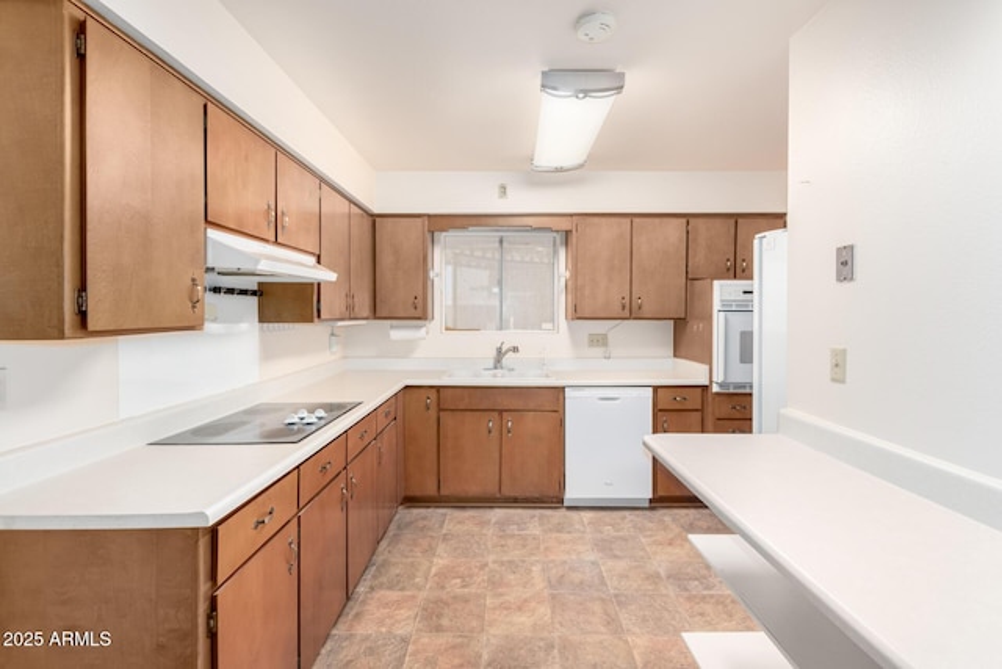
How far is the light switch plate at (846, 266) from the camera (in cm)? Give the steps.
Edge pixels: (845, 244), (845, 283)
True size ≈ 12.4 cm
Apparent size = 283 − 244 = 39 px
Focal length ≈ 510 px
Depth = focal length × true size / apparent size = 510 × 12.4 / 39 = 162.2 cm
